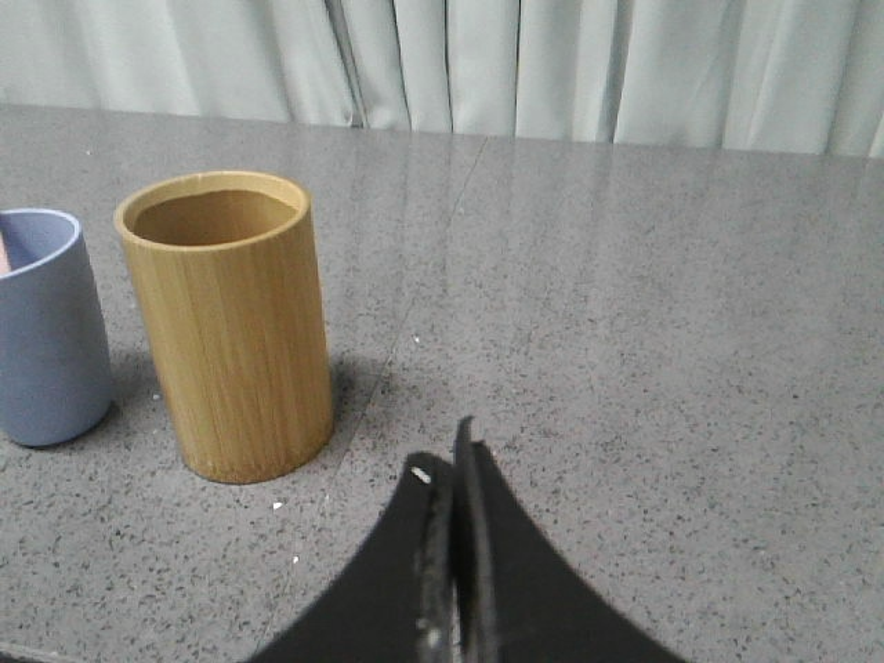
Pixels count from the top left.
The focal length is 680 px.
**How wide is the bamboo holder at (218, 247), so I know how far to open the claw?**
7.8 centimetres.

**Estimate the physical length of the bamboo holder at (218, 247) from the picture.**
15.1 centimetres.

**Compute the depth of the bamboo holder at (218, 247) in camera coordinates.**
27.1 centimetres.

